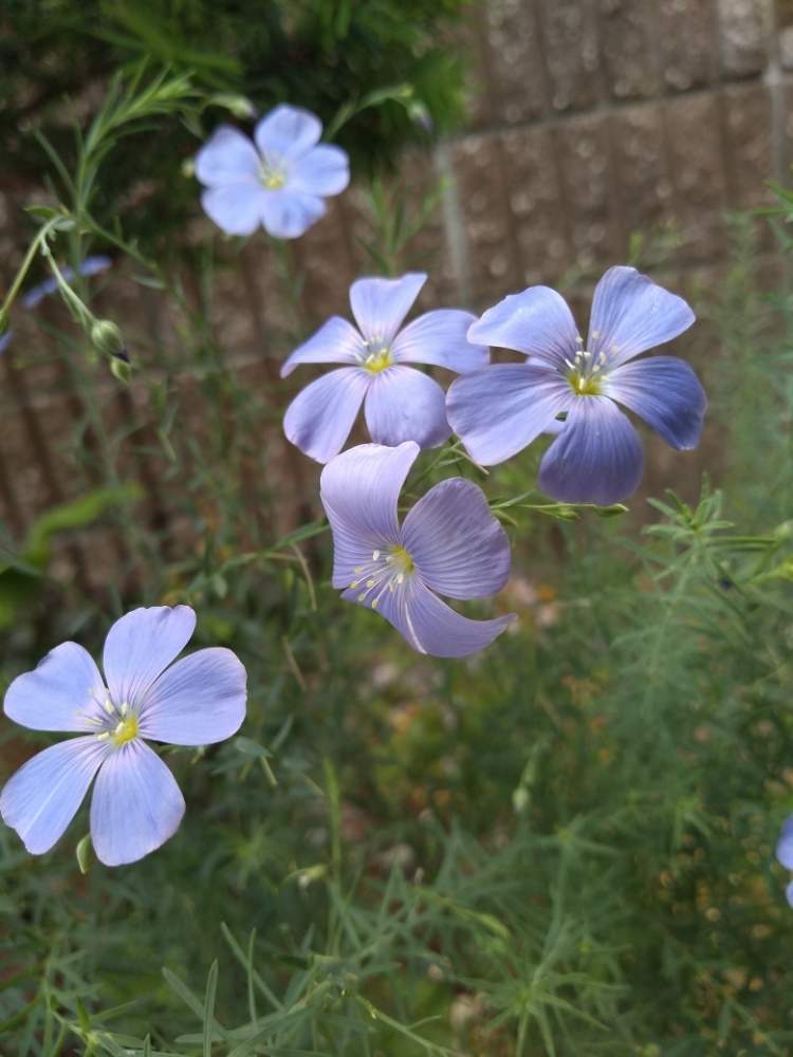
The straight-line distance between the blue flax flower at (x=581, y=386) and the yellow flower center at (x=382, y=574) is 3.8 cm.
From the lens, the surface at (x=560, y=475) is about 21.1 cm away.
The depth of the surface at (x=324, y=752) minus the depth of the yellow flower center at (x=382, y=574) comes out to 9.0 cm.
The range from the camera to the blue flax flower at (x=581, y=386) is 22.4 cm.
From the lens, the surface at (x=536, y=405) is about 21.9 cm away.
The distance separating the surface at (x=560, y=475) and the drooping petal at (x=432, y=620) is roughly 2.7 cm.
